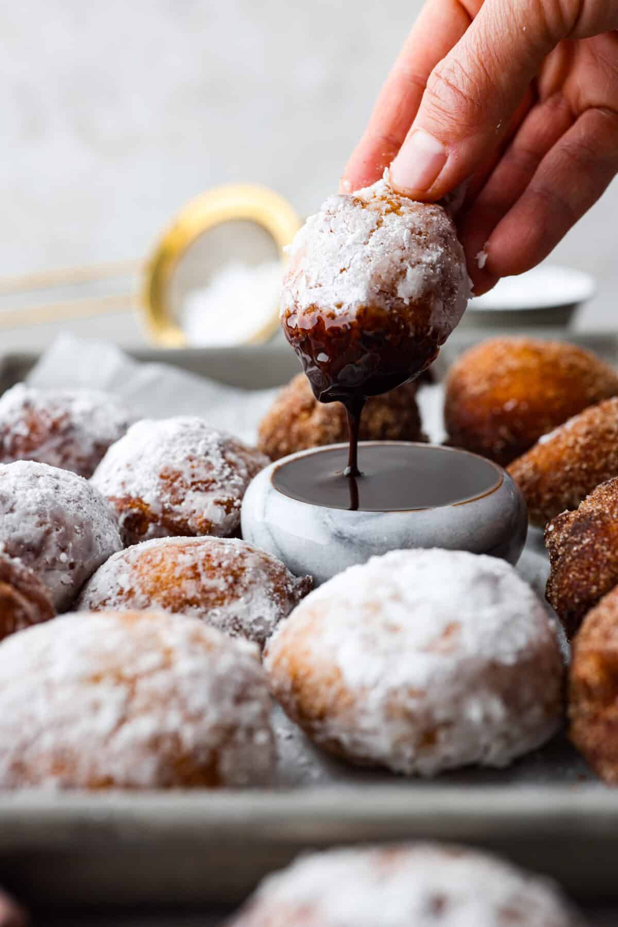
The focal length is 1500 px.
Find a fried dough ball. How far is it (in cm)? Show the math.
Location: (419, 663)
Edges: (264, 661), (562, 667)
Span in pixels = sqrt((562 - 264)^2 + (667 - 661)^2) = 298 px
Real span ≈ 5.4 cm
Distance = focal length * real span / span in pixels = 1500 * 5.4 / 298 = 27.2 cm
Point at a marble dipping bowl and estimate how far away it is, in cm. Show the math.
Location: (387, 530)
Edges: (242, 527), (525, 508)
Span in pixels = sqrt((525 - 242)^2 + (527 - 508)^2) = 284 px
Real span ≈ 6.4 cm
Distance = focal length * real span / span in pixels = 1500 * 6.4 / 284 = 33.8 cm
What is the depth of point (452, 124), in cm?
34.5
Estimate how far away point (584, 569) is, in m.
0.315
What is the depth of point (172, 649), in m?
0.265
